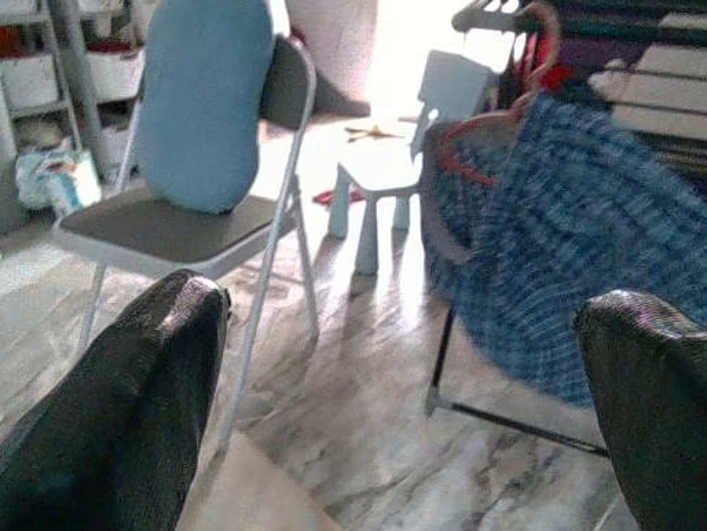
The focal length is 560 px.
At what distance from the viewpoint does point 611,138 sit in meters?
0.466

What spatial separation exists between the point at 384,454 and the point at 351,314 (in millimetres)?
435

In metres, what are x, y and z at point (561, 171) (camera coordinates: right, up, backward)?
(0.188, 0.085, -0.507)

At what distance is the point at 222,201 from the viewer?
1.041 metres

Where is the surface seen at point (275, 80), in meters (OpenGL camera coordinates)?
(-0.142, 0.337, -1.024)

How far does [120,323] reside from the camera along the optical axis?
0.077m

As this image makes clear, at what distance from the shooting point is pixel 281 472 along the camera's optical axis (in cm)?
100.0

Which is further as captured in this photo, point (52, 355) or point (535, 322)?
point (52, 355)

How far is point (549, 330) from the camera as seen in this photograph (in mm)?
557

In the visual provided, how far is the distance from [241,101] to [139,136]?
0.750ft

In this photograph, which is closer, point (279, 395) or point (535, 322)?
point (535, 322)

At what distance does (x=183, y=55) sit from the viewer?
101.3 cm

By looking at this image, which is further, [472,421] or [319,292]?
[319,292]

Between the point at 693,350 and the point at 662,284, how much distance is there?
424 mm

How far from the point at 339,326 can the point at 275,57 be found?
2.091 ft

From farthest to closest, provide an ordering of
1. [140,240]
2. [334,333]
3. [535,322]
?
[334,333] > [140,240] > [535,322]

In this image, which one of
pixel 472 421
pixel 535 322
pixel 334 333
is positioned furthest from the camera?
pixel 334 333

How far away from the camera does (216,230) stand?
38.86 inches

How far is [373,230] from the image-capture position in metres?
1.517

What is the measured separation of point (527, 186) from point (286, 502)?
695 millimetres

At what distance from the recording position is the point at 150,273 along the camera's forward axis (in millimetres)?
915

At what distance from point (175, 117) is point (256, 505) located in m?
0.708

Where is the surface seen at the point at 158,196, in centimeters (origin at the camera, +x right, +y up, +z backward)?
(-38.3, 13.6, -109.8)
